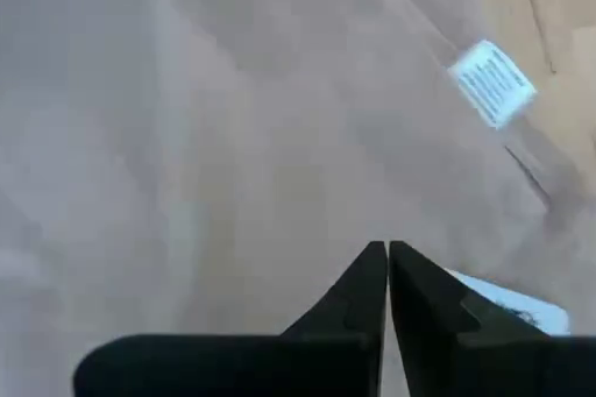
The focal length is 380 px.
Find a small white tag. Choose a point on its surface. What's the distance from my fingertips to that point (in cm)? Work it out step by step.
Where the fingertips would meet: pixel (385, 254), depth ≈ 10.9 cm
Small white tag: pixel (492, 83), depth ≈ 13.5 cm
Forward = object depth - fingertip depth = 13.5 - 10.9 = 2.6 cm
Right of the fingertips ≈ 4.1 cm
Down from the fingertips ≈ -5.7 cm
Total distance = √(forward² + right² + down²) = √(2.6² + 4.1² + (-5.7)²) = 7.5 cm
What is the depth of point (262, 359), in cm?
3.4
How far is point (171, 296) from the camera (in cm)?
13.0
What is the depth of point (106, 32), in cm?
13.7
